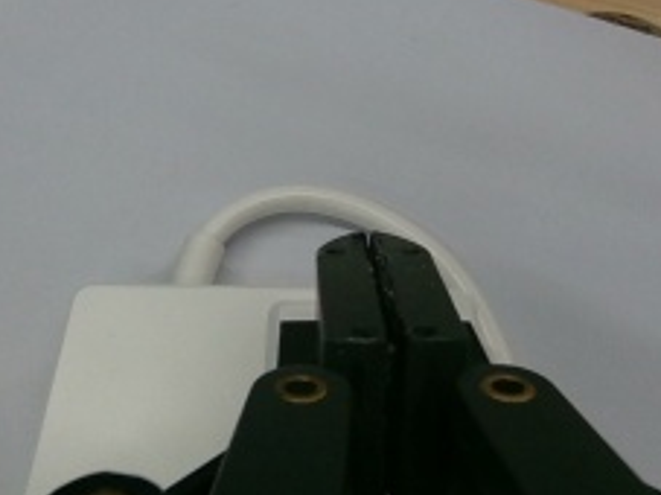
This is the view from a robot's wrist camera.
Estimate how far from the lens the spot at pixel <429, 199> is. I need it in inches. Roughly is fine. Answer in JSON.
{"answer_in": 7}
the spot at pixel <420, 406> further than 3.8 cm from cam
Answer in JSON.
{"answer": true}
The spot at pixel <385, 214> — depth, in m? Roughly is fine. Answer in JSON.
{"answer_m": 0.17}
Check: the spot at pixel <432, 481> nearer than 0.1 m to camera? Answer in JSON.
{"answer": true}
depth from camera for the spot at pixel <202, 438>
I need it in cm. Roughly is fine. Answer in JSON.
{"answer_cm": 12}
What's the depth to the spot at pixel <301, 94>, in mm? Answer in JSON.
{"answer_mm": 200}
